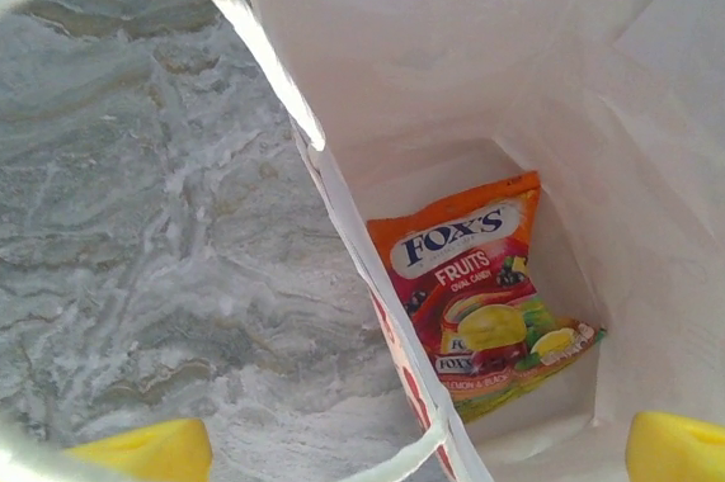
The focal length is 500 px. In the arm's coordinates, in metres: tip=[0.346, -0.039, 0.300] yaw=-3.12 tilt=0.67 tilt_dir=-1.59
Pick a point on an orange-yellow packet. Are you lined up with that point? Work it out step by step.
Orange-yellow packet: at (455, 255)
Spot straight below the gripper: (403, 389)
Gap right in the picture ≈ 0.034 m
Gap up in the picture ≈ 0.090 m
Picture right, in the arm's axes = (cos(yaw), sin(yaw)) = (cos(-3.12), sin(-3.12)) = (-1.000, -0.022)
Picture up, in the arm's axes = (-sin(yaw), cos(yaw)) = (0.022, -1.000)
Move = gap right × picture right + gap up × picture up = 0.034 × (-1.000, -0.022) + 0.090 × (0.022, -1.000) = (-0.032, -0.091) m
Goal = tip + move = (0.346, -0.039) + (-0.032, -0.091) = (0.314, -0.130) m
Length of the move = √((-0.032)² + (-0.091)²) = 0.096 m
Lined up (within 0.02 m)? 0.096 ≥ 0.02, so no
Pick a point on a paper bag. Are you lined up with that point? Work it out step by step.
Paper bag: at (635, 76)
Spot straight below the gripper: (403, 389)
Gap right in the picture ≈ 0.092 m
Gap up in the picture ≈ 0.129 m
Picture right, in the arm's axes = (cos(yaw), sin(yaw)) = (cos(-3.12), sin(-3.12)) = (-1.000, -0.022)
Picture up, in the arm's axes = (-sin(yaw), cos(yaw)) = (0.022, -1.000)
Move = gap right × picture right + gap up × picture up = 0.092 × (-1.000, -0.022) + 0.129 × (0.022, -1.000) = (-0.089, -0.131) m
Goal = tip + move = (0.346, -0.039) + (-0.089, -0.131) = (0.257, -0.170) m
Length of the move = √((-0.089)² + (-0.131)²) = 0.158 m
Lined up (within 0.02 m)? 0.158 ≥ 0.02, so no
